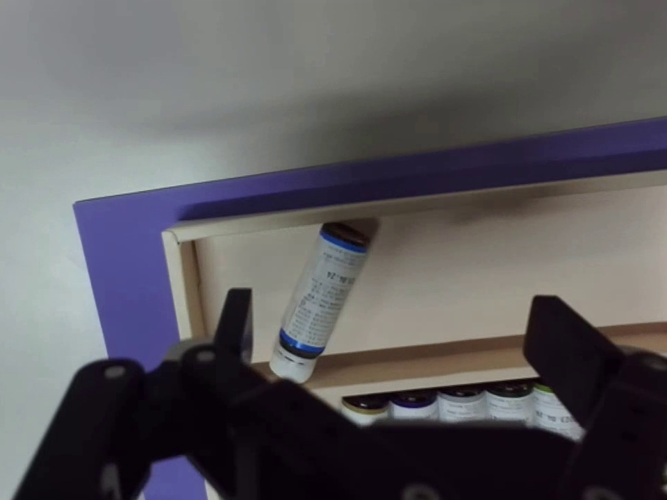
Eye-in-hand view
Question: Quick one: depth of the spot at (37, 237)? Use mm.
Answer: 247 mm.

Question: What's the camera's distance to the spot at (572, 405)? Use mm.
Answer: 139 mm.

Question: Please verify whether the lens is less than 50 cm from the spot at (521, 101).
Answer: Yes.

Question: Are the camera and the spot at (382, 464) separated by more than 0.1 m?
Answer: No.

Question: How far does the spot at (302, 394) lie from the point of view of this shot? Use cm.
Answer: 9.4 cm.

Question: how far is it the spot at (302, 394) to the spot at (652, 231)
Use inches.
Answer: 9.5 in.

